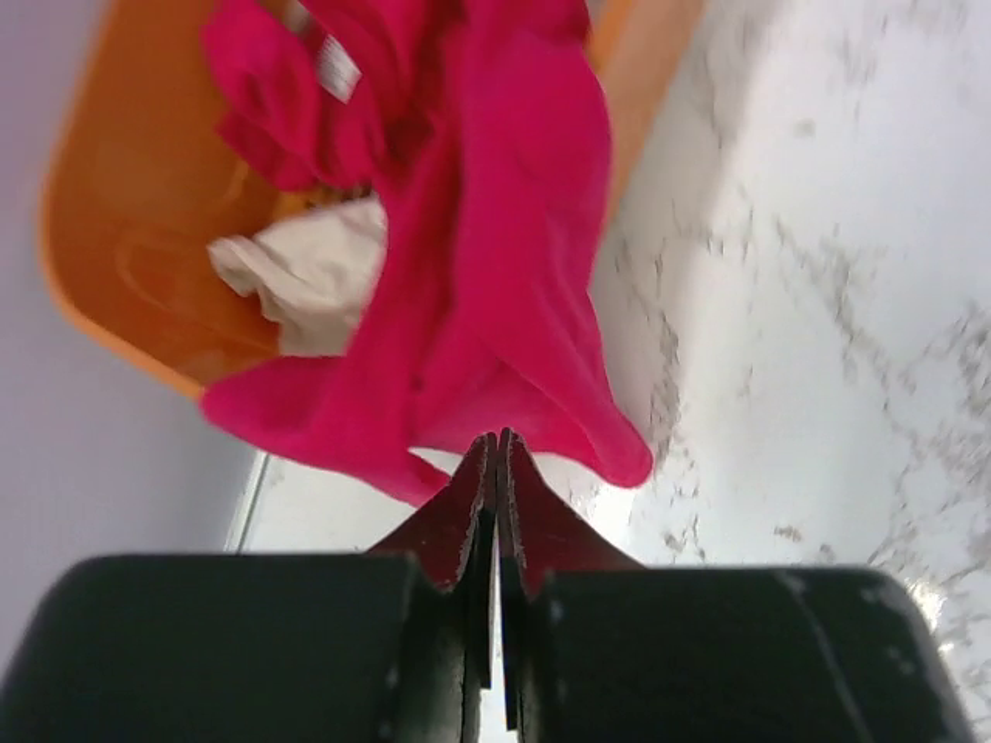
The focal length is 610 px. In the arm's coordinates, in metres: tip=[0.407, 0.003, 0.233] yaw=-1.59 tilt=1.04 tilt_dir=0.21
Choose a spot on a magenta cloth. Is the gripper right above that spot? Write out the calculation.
Magenta cloth: pixel (473, 123)
Going straight down, the gripper lands at: (613, 446)
Gap right in the picture: about -0.028 m
Gap up in the picture: about 0.117 m
Picture right, in the arm's axes = (cos(yaw), sin(yaw)) = (cos(-1.59), sin(-1.59)) = (-0.019, -1.000)
Picture up, in the arm's axes = (-sin(yaw), cos(yaw)) = (1.000, -0.019)
Move = gap right * picture right + gap up * picture up = -0.028 * (-0.019, -1.000) + 0.117 * (1.000, -0.019) = (0.118, 0.026) m
Goal = tip + move = (0.407, 0.003) + (0.118, 0.026) = (0.525, 0.029) m
Distance to move = sqrt(0.118^2 + 0.026^2) = 0.121 m
Lined up (within 0.02 m)? 0.121 >= 0.02, so no
